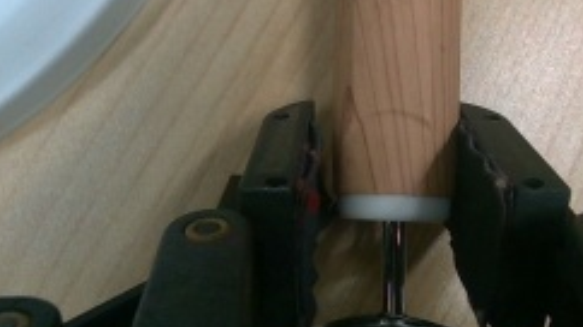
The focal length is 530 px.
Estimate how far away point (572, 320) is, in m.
0.068
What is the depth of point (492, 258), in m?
0.075
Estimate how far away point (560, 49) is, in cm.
11.4
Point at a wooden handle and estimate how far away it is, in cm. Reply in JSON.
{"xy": [398, 85], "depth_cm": 8.5}
